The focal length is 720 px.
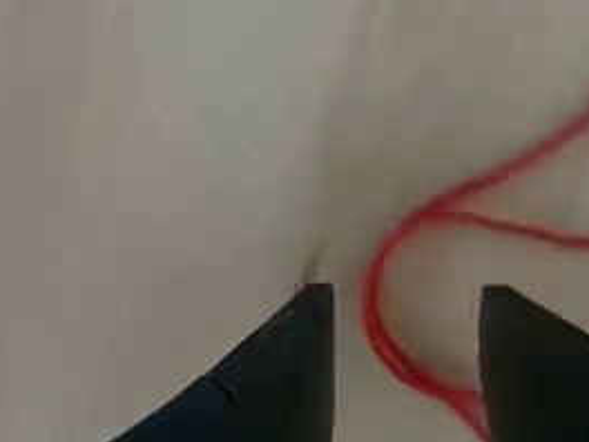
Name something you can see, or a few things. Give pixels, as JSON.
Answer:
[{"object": "red rubber band", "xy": [574, 222]}]

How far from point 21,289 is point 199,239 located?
0.035m

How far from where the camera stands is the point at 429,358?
130 millimetres

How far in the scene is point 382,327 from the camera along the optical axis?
130 millimetres

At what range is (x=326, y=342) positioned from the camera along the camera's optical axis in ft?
0.293

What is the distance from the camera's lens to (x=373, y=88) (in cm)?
12.7

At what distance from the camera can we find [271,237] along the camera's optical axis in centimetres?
13.1

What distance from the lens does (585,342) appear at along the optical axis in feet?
0.274

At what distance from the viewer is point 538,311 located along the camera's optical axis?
0.094m

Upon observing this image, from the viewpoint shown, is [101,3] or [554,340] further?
[101,3]

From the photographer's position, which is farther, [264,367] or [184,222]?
[184,222]

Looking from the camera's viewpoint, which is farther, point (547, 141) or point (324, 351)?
point (547, 141)

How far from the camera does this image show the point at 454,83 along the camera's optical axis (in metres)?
0.126

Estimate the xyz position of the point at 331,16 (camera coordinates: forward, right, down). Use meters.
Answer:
(0.127, 0.007, -0.036)

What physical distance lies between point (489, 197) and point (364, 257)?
0.081 feet

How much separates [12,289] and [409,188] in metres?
0.076

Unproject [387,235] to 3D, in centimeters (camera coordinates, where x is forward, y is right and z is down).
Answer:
(12.9, 1.7, 0.3)

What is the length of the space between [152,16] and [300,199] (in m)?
0.043
